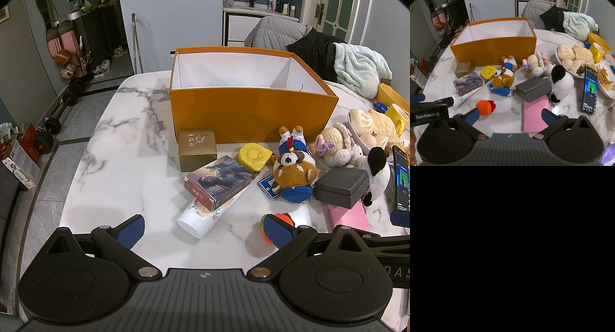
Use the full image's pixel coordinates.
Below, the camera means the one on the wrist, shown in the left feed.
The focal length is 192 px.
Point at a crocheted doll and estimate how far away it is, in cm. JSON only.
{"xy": [336, 146], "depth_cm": 27.6}
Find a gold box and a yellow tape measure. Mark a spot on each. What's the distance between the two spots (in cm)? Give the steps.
Gold box: pixel (197, 149), depth ~ 28.7 cm
Yellow tape measure: pixel (253, 156), depth ~ 30.9 cm
Difference across the image ~ 9.2 cm
Depth difference = 30.9 - 28.7 = 2.2 cm
Distance = sqrt(difference across the image**2 + depth difference**2) = sqrt(9.2**2 + 2.2**2) = 9.5 cm
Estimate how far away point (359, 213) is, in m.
0.235
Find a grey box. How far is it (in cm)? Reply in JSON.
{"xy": [342, 185], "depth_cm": 22.5}
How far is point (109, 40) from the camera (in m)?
2.339
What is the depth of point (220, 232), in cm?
25.8
